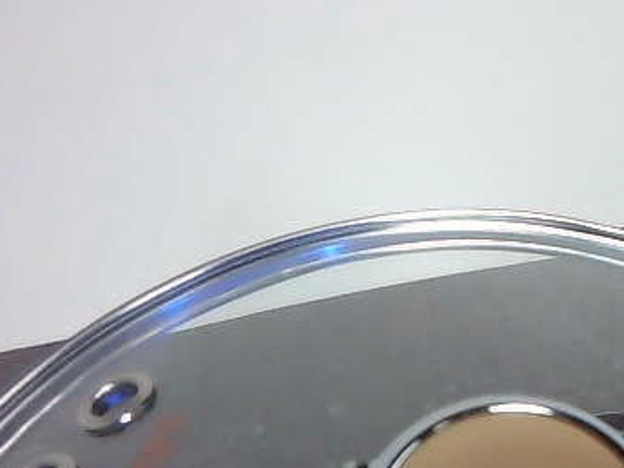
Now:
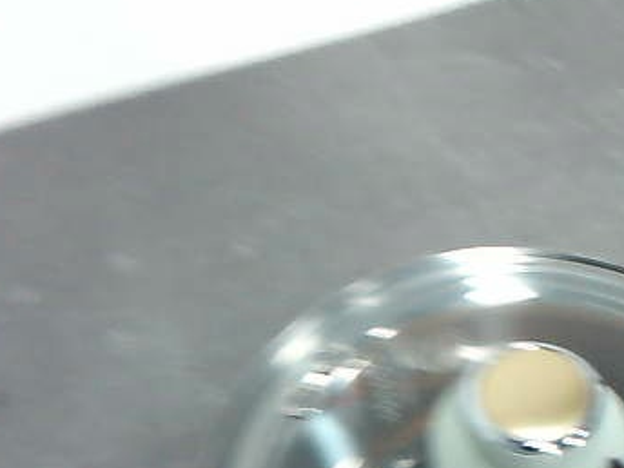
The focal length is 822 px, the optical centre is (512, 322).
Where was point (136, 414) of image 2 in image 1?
out of view
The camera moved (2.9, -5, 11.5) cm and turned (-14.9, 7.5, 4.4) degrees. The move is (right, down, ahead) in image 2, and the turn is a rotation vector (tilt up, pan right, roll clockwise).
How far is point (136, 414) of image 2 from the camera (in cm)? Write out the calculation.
Match in image 1: out of view, so can't triangulate
Depth by eye ~ 51.2 cm
